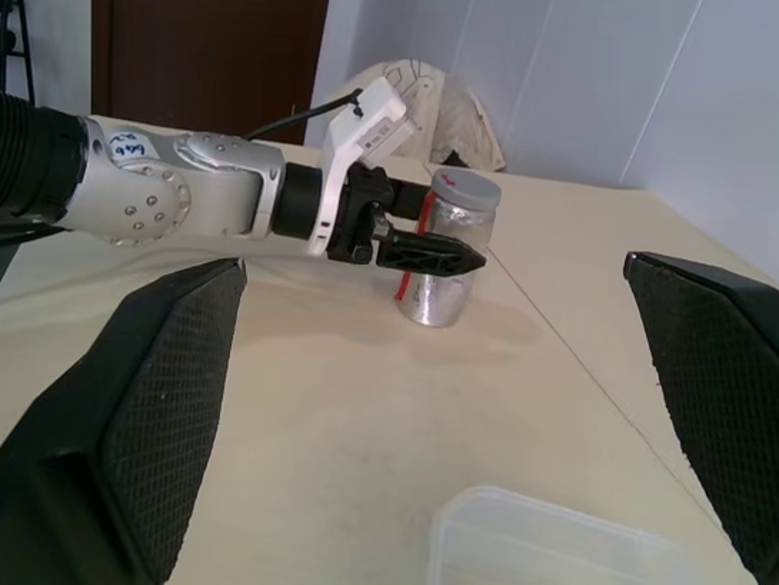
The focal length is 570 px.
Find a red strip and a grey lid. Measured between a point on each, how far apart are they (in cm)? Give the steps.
Red strip: at (433, 195), depth ≈ 37.7 cm
Grey lid: at (462, 188), depth ≈ 37.6 cm
Difference in the image plane ≈ 1.9 cm
Depth difference = 37.7 − 37.6 = 0.1 cm
Distance = √(difference in the image plane² + depth difference²) = √(1.9² + 0.1²) = 1.9 cm
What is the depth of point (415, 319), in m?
0.414
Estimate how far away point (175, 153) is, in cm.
30.8
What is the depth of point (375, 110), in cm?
32.8
